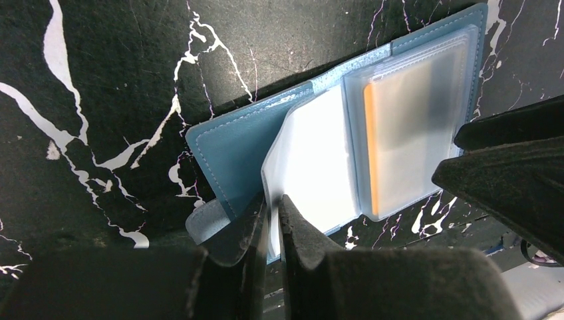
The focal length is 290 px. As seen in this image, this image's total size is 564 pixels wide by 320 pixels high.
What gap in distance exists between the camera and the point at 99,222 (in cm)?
12.8

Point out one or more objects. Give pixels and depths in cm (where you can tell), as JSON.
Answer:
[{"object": "tan-orange credit card", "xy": [371, 143], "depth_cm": 14.4}, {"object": "loose clear sleeve page", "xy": [312, 167]}]

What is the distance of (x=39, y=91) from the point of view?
3.74 inches

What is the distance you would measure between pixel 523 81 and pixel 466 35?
8.0cm

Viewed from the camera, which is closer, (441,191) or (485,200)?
(485,200)

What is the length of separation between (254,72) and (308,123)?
0.035 m

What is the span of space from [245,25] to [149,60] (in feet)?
0.123

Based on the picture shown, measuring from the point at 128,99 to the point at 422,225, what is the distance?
22.9cm

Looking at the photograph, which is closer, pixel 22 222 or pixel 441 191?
pixel 22 222

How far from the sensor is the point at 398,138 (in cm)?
14.9

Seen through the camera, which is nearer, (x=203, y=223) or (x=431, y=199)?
(x=203, y=223)

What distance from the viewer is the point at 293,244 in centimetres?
8.1

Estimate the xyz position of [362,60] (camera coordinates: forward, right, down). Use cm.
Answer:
(13.1, 3.9, -4.7)

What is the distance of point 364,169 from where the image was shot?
157mm

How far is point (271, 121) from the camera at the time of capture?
130 millimetres

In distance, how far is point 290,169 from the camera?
14.4cm

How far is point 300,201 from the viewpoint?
158mm

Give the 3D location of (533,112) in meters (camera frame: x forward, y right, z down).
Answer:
(0.136, 0.123, -0.024)
